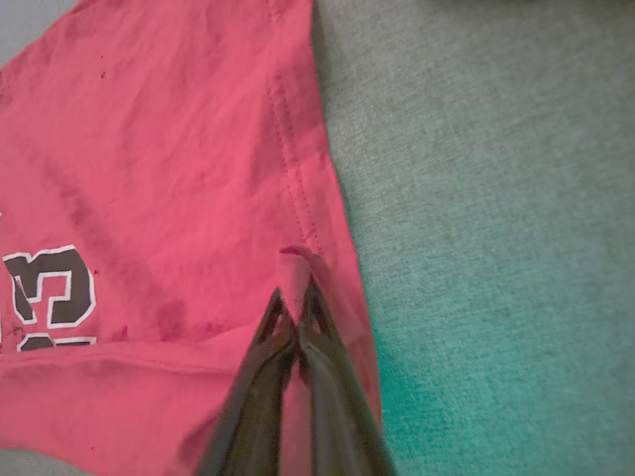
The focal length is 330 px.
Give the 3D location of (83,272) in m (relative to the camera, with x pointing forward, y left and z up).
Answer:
(0.153, 0.116, -0.017)

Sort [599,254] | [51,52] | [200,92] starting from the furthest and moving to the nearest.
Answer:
[51,52] → [200,92] → [599,254]

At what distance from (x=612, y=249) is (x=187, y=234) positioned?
140 mm

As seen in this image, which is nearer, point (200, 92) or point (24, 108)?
point (200, 92)

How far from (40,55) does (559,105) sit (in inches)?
9.94

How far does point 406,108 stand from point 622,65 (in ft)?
0.19

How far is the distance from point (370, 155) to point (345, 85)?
27mm

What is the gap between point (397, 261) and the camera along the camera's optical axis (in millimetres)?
112

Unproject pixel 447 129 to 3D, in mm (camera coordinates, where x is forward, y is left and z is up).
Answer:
(107, -41, 35)

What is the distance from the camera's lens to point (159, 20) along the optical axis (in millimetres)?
144

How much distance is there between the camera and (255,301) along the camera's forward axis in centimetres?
12.2

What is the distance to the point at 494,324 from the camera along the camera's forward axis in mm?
104

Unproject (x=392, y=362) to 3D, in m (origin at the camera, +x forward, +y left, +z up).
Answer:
(0.113, -0.025, -0.042)

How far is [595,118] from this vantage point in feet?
0.31

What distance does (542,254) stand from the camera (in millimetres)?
100

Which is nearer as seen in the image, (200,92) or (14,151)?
(200,92)

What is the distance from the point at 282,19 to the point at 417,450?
0.534 feet

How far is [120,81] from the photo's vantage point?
15.1 centimetres

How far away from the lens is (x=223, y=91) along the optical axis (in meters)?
0.13

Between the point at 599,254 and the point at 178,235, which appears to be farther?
the point at 178,235

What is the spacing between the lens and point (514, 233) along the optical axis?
0.334 feet

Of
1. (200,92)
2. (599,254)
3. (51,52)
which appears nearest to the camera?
(599,254)

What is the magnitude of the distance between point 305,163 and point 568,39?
0.09 meters
